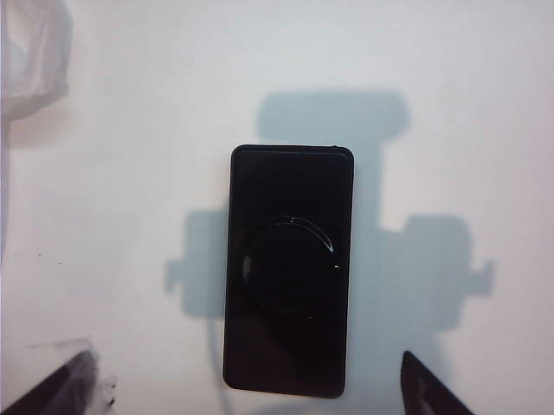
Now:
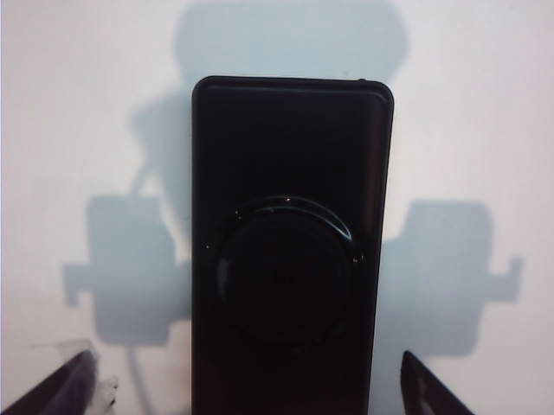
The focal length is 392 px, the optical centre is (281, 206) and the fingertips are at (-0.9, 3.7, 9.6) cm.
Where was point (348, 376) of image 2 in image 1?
[329, 342]
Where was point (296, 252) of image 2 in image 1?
[293, 252]
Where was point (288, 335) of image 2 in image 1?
[288, 309]
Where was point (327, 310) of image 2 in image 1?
[314, 292]
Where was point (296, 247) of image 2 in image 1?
[293, 249]
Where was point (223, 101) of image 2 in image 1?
[250, 159]
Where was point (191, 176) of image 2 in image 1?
[229, 205]
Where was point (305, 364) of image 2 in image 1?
[299, 331]
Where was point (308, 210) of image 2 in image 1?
[301, 225]
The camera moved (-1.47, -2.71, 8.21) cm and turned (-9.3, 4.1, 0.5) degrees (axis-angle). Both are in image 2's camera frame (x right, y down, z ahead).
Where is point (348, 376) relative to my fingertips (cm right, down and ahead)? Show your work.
Same point in image 1: (329, 342)
Lens distortion: small
Corrected for the turn = (329, 342) rotated by (9.3, -4.1, -0.5) degrees = (300, 273)
Shift in y = 273 - 376 = -103 px
Pixels from centre = 273 - 206 = 67 px
Depth = (focal length · move down - pixels from centre · move ahead) / shift = (392 · (-2.71) - 67 · 8.21) / (-103) = (-1062.32 - 550.07) / (-103) = -1612.39 / (-103) = 15.7 cm
Right of the camera = (x - centre x) · depth / focal length = (348 - 281) · 15.7 / 392 = 2.7 cm
Down from the camera = (y - centre y) · depth / focal length = (376 - 206) · 15.7 / 392 = 6.8 cm
From the fingertips = (right, down, depth) - fingertips = (2.7, 6.8, 15.7) - (-0.9, 3.7, 9.6) = (3.6, 3.1, 6.1) cm
Between the fingers? no
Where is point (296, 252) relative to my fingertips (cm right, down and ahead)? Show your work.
Same point in image 1: (293, 252)
Lens distortion: small
Corrected for the turn = (293, 252) rotated by (9.3, -4.1, -0.5) degrees = (265, 188)
Shift in y = 188 - 252 = -64 px
Pixels from centre = 188 - 206 = -18 px
Depth = (focal length · move down - pixels from centre · move ahead) / shift = (392 · (-2.71) - (-18) · 8.21) / (-64) = (-1062.32 - (-147.78)) / (-64) = -914.54 / (-64) = 14.3 cm
Right of the camera = (x - centre x) · depth / focal length = (296 - 281) · 14.3 / 392 = 0.5 cm
Down from the camera = (y - centre y) · depth / focal length = (252 - 206) · 14.3 / 392 = 1.7 cm
From the fingertips = (right, down, depth) - fingertips = (0.5, 1.7, 14.3) - (-0.9, 3.7, 9.6) = (1.4, -2.0, 4.7) cm
Between the fingers? no
